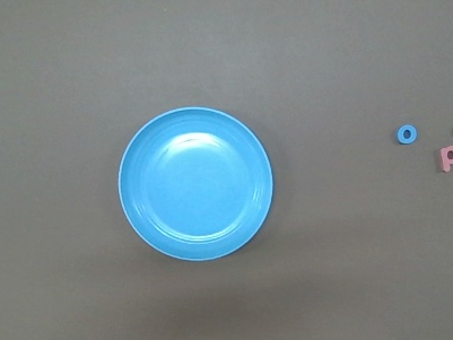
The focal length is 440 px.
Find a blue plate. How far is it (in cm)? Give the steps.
Pixel: (197, 179)
Endpoints: (195, 107), (195, 260)
Size in pixels = 260 - 107 = 153 px
Physical size ~ 19.6 cm
Distance from the camera = focal length * physical size / size in pixels = 440 * 19.6 / 153 = 56.4 cm
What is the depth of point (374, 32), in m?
0.551
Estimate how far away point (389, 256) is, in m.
0.606
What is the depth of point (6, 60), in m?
0.550
